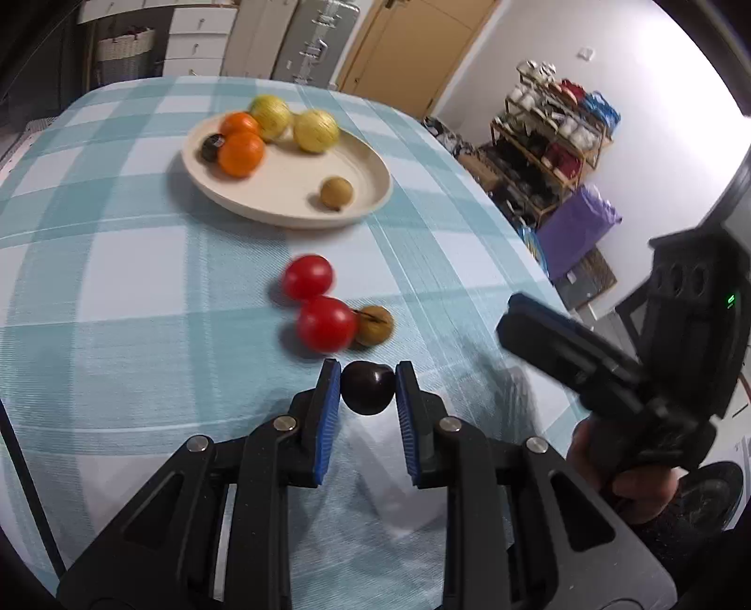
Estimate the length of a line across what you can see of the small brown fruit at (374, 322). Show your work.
True size ≈ 2.6 cm
Opposite edges: (374, 305), (375, 345)
Size in the image = √((375 − 374)² + (345 − 305)²) = 40 px
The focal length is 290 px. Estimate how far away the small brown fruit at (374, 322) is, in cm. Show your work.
Depth = focal length × true size / size in the image = 290 × 2.6 / 40 = 18.9 cm
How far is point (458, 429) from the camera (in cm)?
7.3
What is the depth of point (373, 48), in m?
1.789
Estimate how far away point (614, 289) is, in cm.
131.7
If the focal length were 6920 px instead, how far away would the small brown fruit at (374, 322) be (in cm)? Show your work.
Depth = focal length × true size / size in the image = 6920 × 2.6 / 40 = 449.8 cm
